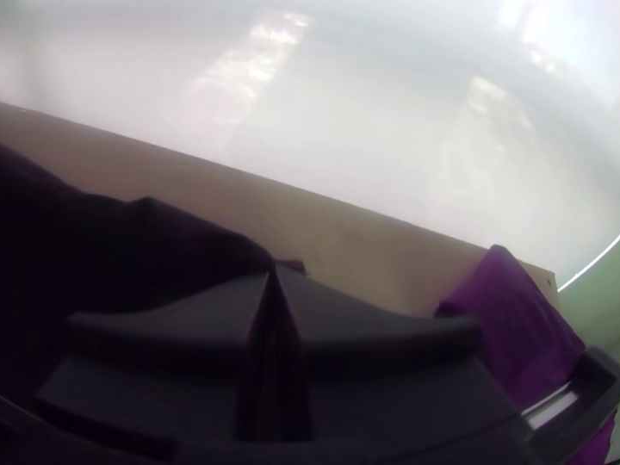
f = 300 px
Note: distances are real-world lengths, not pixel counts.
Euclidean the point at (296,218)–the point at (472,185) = 28 cm
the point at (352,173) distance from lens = 42 cm
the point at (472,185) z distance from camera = 38 cm
